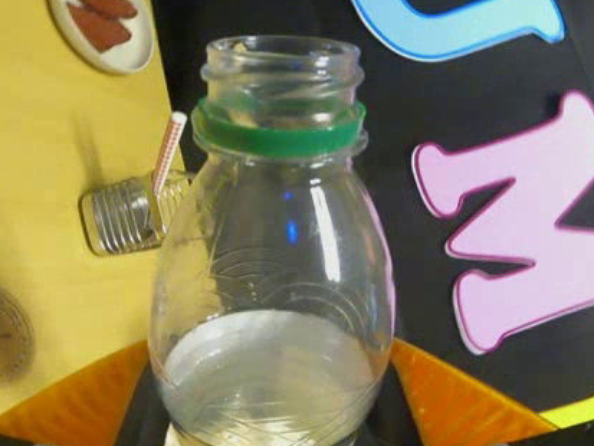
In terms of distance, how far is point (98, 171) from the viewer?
493 mm

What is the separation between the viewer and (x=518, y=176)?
58.1 centimetres

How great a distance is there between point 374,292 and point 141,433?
66 mm

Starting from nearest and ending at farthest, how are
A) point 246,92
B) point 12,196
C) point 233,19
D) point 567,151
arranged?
point 246,92, point 12,196, point 567,151, point 233,19

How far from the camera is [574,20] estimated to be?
0.532m

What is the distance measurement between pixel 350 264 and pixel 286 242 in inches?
0.58

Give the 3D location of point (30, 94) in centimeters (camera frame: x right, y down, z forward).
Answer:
(-28.1, -14.6, 42.3)

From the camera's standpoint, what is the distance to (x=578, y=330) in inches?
22.98

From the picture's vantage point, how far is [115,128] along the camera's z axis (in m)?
0.549

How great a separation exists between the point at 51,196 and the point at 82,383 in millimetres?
359

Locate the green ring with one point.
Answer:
(279, 137)

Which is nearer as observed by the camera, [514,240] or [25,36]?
[25,36]

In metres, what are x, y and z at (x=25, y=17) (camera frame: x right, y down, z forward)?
(-0.319, -0.261, 0.432)

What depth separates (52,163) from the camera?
430mm

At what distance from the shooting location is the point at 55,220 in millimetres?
409

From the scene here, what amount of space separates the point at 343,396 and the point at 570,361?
0.658 metres

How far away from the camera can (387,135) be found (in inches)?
24.41

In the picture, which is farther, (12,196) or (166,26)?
(166,26)
